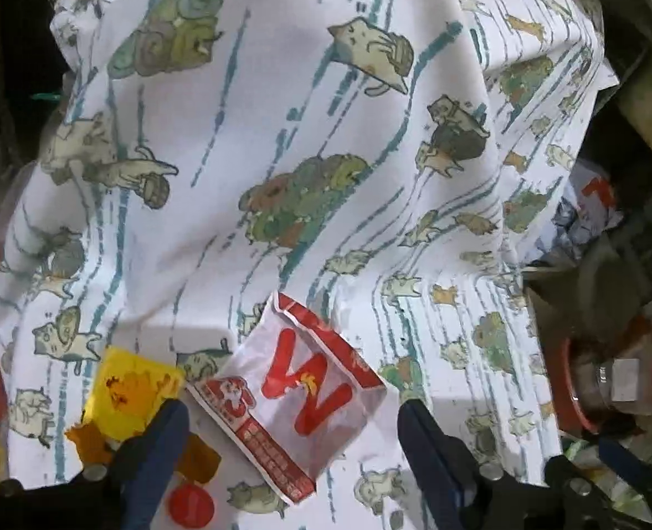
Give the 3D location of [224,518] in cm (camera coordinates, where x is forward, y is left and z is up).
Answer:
(16.2, 6.1, -15.7)

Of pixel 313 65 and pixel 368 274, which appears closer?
pixel 313 65

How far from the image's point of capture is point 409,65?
13.4 cm

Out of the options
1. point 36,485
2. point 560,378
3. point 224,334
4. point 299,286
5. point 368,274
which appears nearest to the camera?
point 36,485

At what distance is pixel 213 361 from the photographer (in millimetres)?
222

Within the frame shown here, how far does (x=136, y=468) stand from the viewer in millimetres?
64

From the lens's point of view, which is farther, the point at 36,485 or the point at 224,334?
the point at 224,334

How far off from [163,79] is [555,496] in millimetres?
188

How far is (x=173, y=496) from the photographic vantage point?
0.507 ft

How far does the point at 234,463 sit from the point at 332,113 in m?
0.208

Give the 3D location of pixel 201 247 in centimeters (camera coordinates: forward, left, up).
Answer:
(17.6, 6.7, 1.1)

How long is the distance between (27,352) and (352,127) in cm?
22.2

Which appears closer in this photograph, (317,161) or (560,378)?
(317,161)

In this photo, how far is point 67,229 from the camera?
0.545 feet

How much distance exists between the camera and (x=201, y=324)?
231 mm

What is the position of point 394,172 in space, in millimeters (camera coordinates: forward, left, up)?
(186, -39, 53)

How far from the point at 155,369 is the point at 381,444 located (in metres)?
0.176

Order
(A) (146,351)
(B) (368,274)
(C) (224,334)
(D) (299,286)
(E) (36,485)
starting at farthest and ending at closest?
1. (B) (368,274)
2. (D) (299,286)
3. (C) (224,334)
4. (A) (146,351)
5. (E) (36,485)

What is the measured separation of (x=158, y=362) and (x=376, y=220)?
17.3cm

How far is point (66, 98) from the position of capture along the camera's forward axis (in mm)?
268

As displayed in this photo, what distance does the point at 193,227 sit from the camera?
160 millimetres

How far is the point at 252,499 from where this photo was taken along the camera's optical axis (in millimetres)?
176

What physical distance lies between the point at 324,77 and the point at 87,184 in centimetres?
12.7
